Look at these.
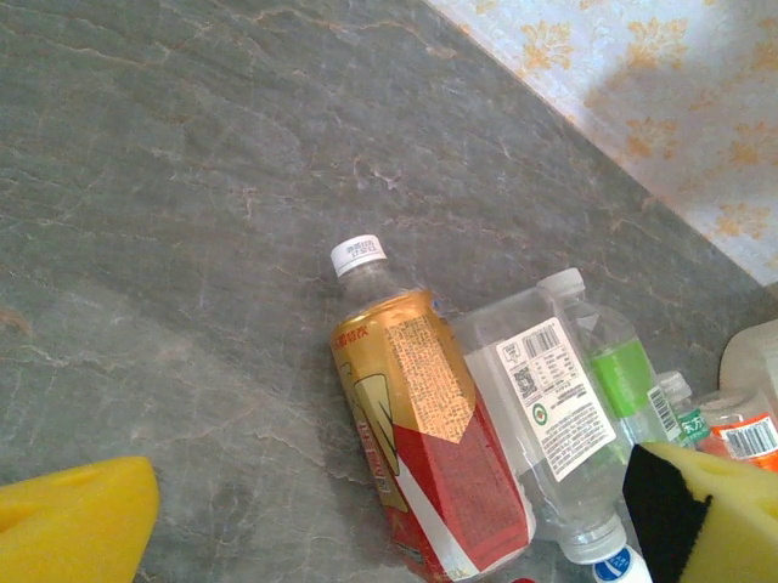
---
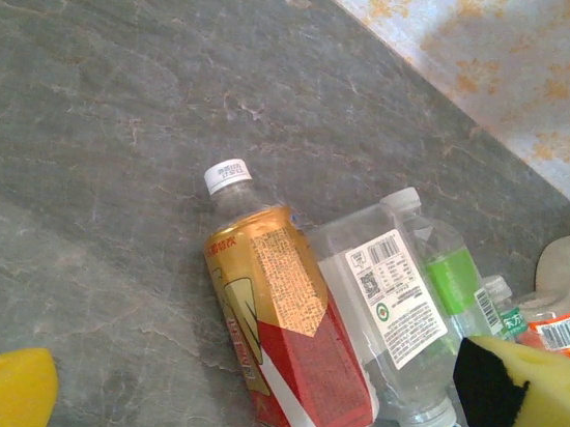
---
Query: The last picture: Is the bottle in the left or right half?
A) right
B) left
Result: A)
